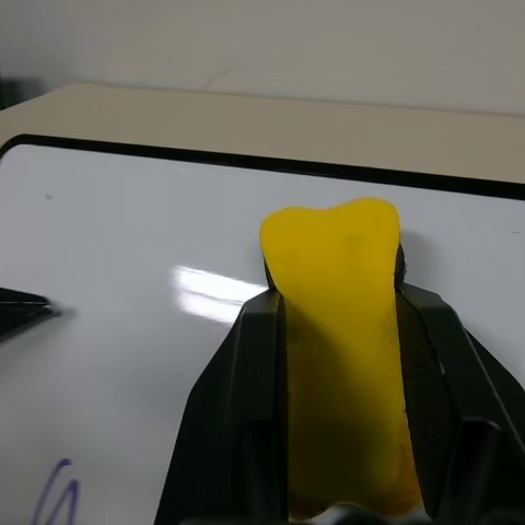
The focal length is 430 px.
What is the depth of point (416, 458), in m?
0.08
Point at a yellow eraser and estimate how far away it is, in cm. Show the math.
Position in the image: (330, 257)
Opposite edges: (328, 209), (350, 502)
Apparent size = sqrt((350 - 328)^2 + (502 - 209)^2) = 294 px
True size ≈ 6.3 cm
Distance from the camera = focal length * true size / apparent size = 430 * 6.3 / 294 = 9.2 cm
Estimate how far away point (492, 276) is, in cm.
11.2
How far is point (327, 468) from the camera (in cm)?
8.4
